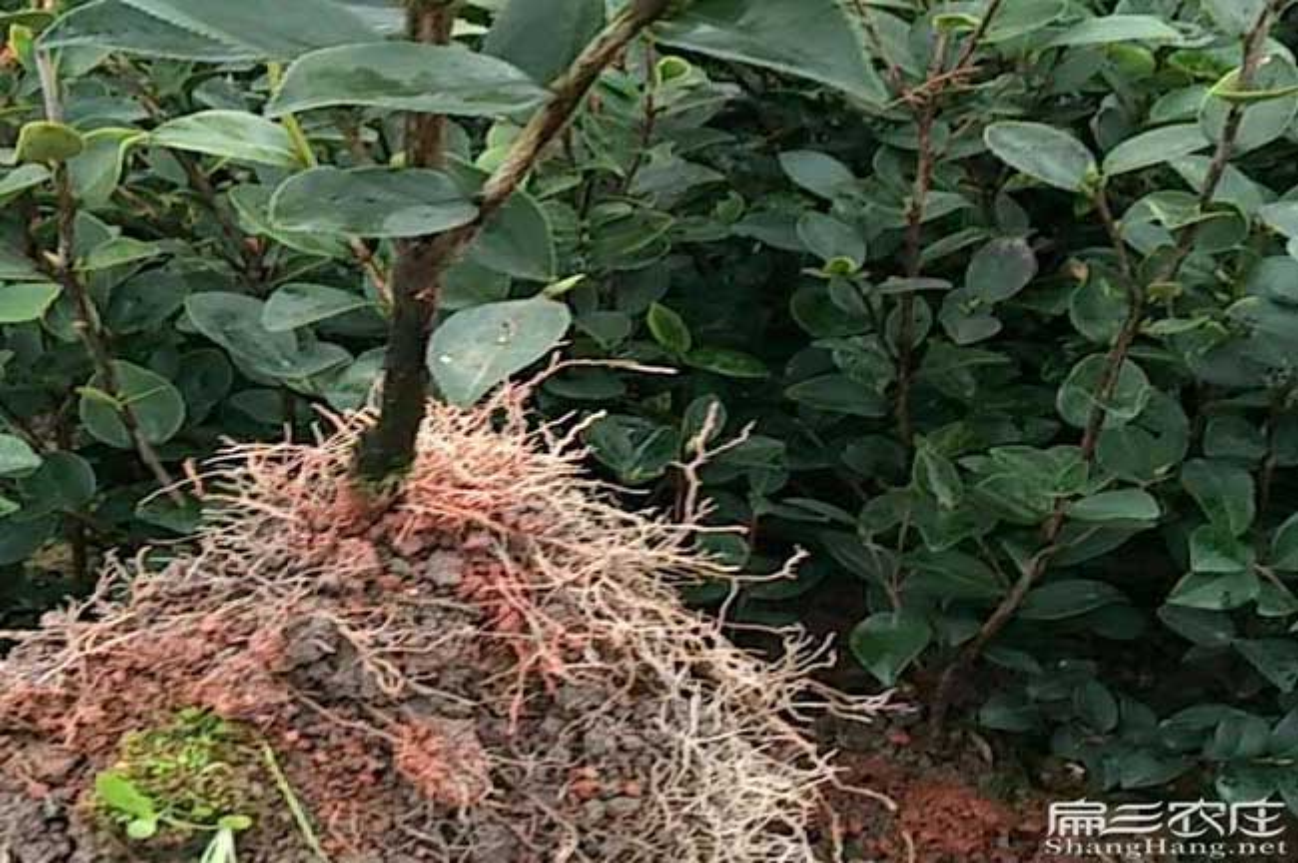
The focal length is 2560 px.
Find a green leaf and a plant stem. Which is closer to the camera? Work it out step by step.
Green leaf: at (406, 80), depth ≈ 60.0 cm
Plant stem: at (84, 296), depth ≈ 89.4 cm
Depths: 60.0 < 89.4
Closer: green leaf
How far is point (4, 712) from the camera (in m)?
0.72
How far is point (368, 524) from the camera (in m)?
0.73
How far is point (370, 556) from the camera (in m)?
0.73
